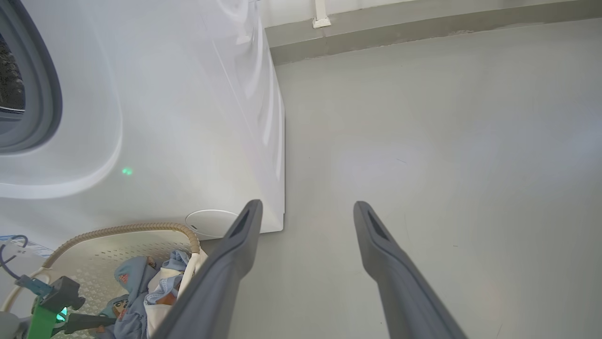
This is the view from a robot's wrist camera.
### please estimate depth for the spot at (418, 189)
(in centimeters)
45.0

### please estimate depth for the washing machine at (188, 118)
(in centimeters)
23.0

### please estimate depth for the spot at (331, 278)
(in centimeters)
38.1

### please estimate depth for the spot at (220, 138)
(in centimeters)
25.2

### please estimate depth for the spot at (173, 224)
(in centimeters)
35.5

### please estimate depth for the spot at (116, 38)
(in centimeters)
16.8

